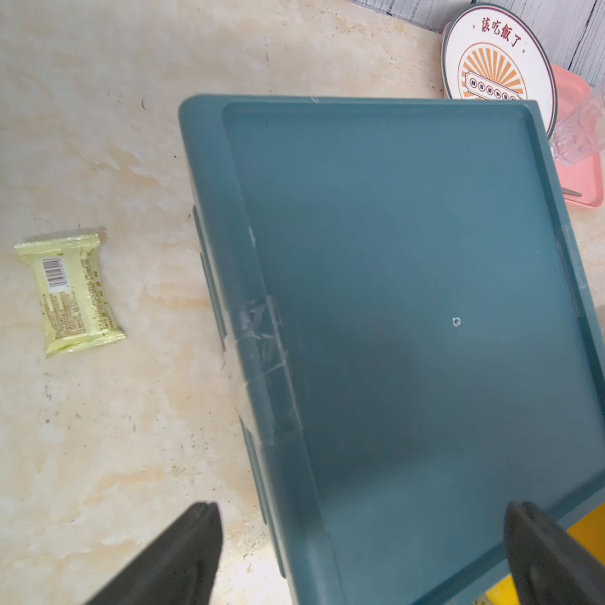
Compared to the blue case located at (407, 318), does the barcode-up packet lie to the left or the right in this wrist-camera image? Left.
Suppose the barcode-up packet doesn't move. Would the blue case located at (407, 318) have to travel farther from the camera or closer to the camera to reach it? Farther.
